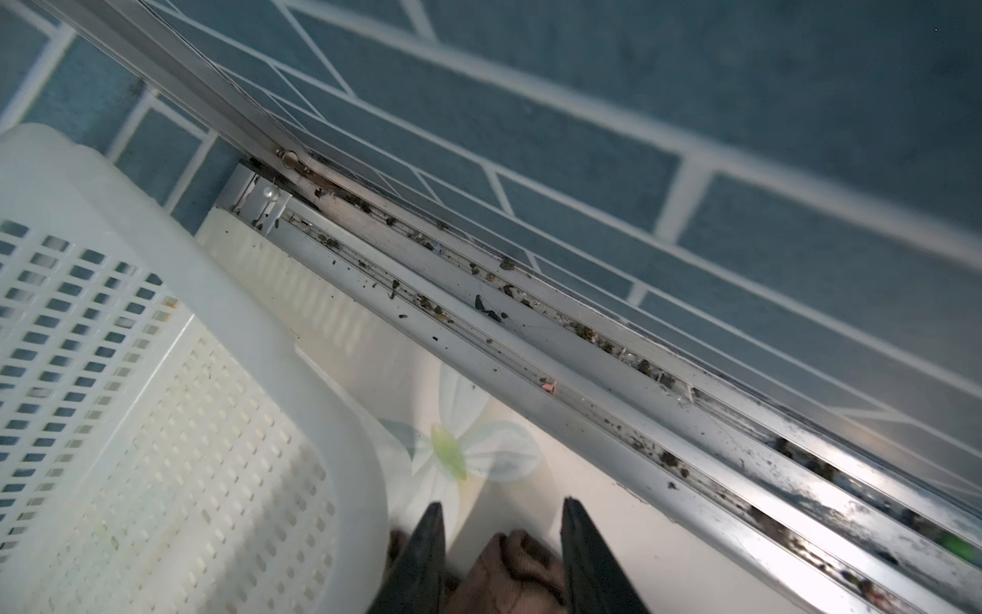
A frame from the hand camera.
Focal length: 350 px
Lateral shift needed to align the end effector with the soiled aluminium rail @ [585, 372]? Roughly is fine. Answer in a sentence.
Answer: I need to move sideways to line up with the soiled aluminium rail @ [585, 372], and the move is 2 in right.
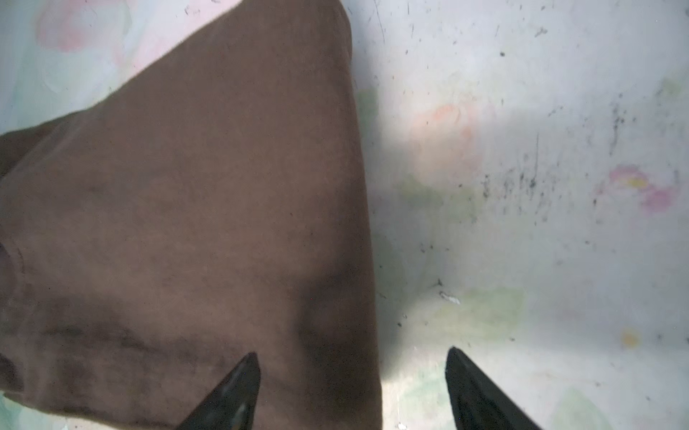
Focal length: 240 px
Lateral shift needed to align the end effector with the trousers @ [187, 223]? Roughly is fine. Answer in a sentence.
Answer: I need to move sideways to line up with the trousers @ [187, 223], and the move is 4 in left.
